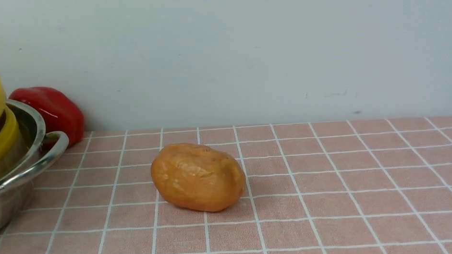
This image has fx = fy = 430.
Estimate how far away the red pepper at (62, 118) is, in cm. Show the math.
True size ≈ 8.7 cm
Opposite edges: (27, 87), (82, 136)
Size in pixels = √((82 - 27)² + (136 - 87)²) = 74 px
Distance from the camera = focal length · true size / size in pixels = 430 · 8.7 / 74 = 50.6 cm
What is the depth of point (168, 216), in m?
0.416
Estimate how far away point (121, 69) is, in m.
0.542
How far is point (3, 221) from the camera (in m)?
0.403
